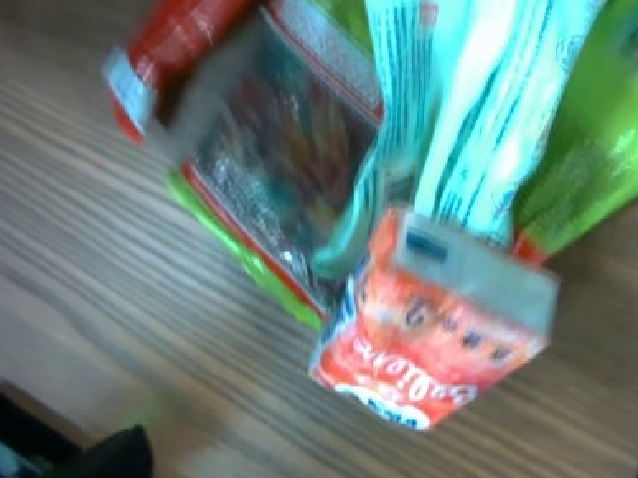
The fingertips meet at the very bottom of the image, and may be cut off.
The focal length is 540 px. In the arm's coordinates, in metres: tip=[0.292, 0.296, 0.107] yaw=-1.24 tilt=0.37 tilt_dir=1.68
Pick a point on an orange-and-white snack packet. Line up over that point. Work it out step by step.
Orange-and-white snack packet: at (440, 322)
Going straight down, the gripper lands at: (459, 339)
Gap right in the picture ≈ -0.005 m
Gap up in the picture ≈ 0.005 m
Picture right, in the arm's axes = (cos(yaw), sin(yaw)) = (cos(-1.24), sin(-1.24)) = (0.325, -0.946)
Picture up, in the arm's axes = (-sin(yaw), cos(yaw)) = (0.946, 0.325)
Move = gap right × picture right + gap up × picture up = -0.005 × (0.325, -0.946) + 0.005 × (0.946, 0.325) = (0.003, 0.006) m
Goal = tip + move = (0.292, 0.296) + (0.003, 0.006) = (0.295, 0.302) m
Distance to move = √(0.003² + 0.006²) = 0.007 m
Lined up already (within 0.02 m)? 0.007 < 0.02, so yes
